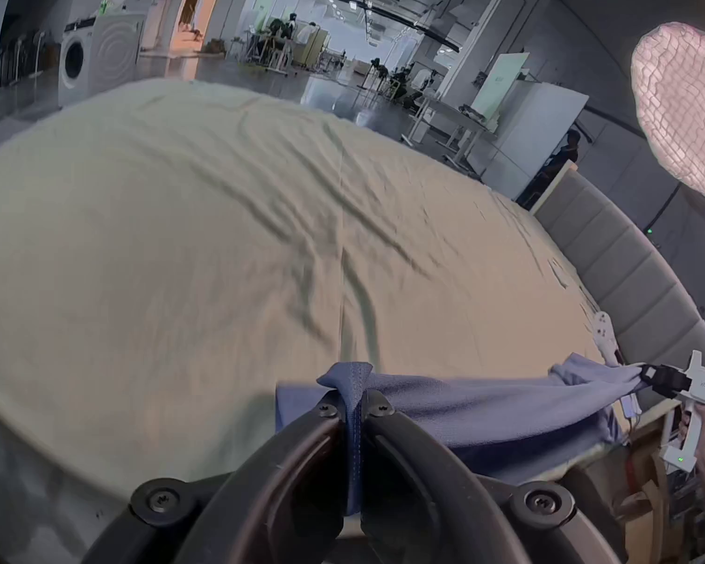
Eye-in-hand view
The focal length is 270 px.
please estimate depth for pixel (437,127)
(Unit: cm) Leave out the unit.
518.1
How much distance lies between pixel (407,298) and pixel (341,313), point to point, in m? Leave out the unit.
0.107
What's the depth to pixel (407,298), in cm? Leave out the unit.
35.2
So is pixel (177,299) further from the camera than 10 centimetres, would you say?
Yep
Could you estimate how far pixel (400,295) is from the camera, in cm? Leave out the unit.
35.0
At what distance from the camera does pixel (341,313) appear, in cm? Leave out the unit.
29.0
